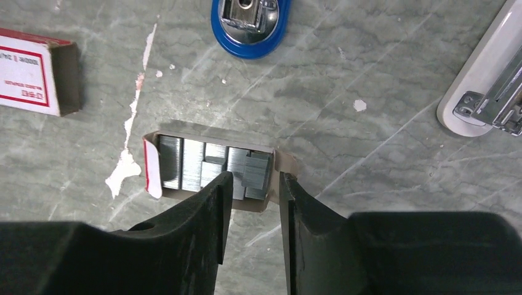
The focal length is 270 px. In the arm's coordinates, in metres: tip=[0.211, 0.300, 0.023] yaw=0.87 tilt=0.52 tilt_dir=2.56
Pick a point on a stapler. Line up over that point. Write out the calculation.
Stapler: at (249, 25)
Where the gripper would land: (257, 173)
Offset right in the picture ≈ 0.000 m
Offset up in the picture ≈ 0.077 m
Picture right, in the arm's axes = (cos(yaw), sin(yaw)) = (cos(0.87), sin(0.87)) = (0.645, 0.764)
Picture up, in the arm's axes = (-sin(yaw), cos(yaw)) = (-0.764, 0.645)
Move = offset right × picture right + offset up × picture up = 0.000 × (0.645, 0.764) + 0.077 × (-0.764, 0.645) = (-0.059, 0.050) m
New position = tip + move = (0.211, 0.300) + (-0.059, 0.050) = (0.152, 0.350) m
Distance to move = √((-0.059)² + 0.050²) = 0.077 m
Lined up before moving (within 0.02 m)? 0.077 ≥ 0.02, so no
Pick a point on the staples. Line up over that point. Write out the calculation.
Staples: at (191, 162)
Where the gripper would land: (257, 173)
Offset right in the picture ≈ -0.039 m
Offset up in the picture ≈ 0.005 m
Picture right, in the arm's axes = (cos(yaw), sin(yaw)) = (cos(0.87), sin(0.87)) = (0.645, 0.764)
Picture up, in the arm's axes = (-sin(yaw), cos(yaw)) = (-0.764, 0.645)
Move = offset right × picture right + offset up × picture up = -0.039 × (0.645, 0.764) + 0.005 × (-0.764, 0.645) = (-0.029, -0.027) m
New position = tip + move = (0.211, 0.300) + (-0.029, -0.027) = (0.182, 0.273) m
Distance to move = √((-0.029)² + (-0.027)²) = 0.040 m
Lined up before moving (within 0.02 m)? 0.040 ≥ 0.02, so no
